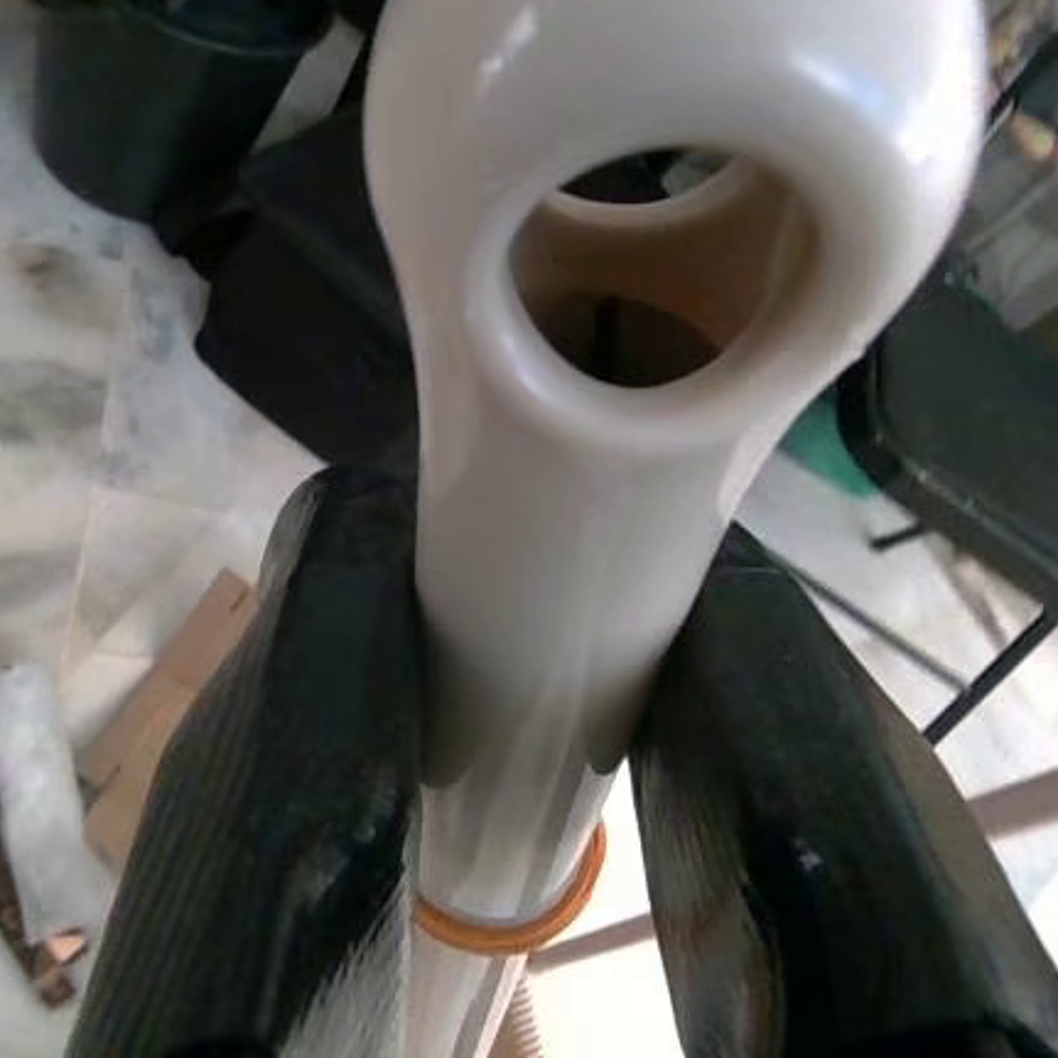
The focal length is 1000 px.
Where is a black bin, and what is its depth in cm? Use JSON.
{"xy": [158, 99], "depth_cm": 91.8}
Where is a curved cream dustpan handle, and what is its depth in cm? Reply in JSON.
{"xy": [786, 25], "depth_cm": 5.4}
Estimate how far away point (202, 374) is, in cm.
100.4
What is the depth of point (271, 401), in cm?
99.5
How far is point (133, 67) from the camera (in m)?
0.89
